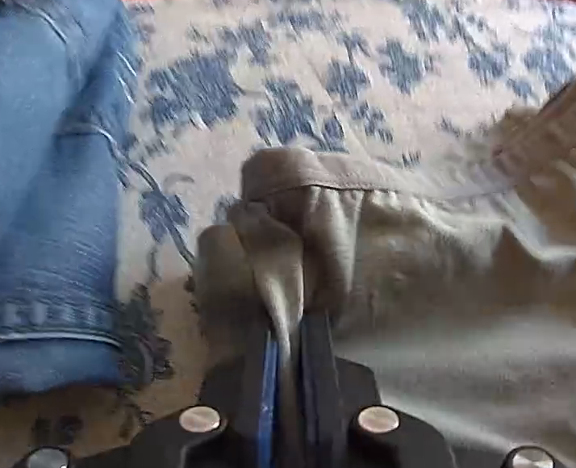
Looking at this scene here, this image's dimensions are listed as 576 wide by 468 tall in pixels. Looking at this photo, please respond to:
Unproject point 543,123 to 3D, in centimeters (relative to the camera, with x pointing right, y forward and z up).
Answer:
(10.5, 18.1, 4.4)

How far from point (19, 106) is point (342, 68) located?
183mm

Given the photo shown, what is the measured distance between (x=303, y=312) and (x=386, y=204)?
0.037 metres

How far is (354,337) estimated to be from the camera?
13.3cm

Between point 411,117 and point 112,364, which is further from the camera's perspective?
point 411,117

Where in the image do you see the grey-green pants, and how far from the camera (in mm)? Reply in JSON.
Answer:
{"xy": [460, 271], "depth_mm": 137}

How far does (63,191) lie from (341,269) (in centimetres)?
8.1

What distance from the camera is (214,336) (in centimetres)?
14.1

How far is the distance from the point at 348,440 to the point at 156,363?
0.271 ft

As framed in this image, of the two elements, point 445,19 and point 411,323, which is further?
point 445,19

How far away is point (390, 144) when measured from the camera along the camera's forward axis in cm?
21.3

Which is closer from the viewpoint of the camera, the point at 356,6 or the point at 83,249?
the point at 83,249

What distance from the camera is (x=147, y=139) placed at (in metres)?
0.203

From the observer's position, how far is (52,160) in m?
0.136

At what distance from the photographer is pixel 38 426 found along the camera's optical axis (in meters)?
0.124

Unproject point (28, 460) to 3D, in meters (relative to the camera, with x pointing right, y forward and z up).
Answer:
(-0.041, 0.065, -0.036)

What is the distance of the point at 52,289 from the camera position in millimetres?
116

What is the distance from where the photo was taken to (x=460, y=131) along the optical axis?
0.223 metres
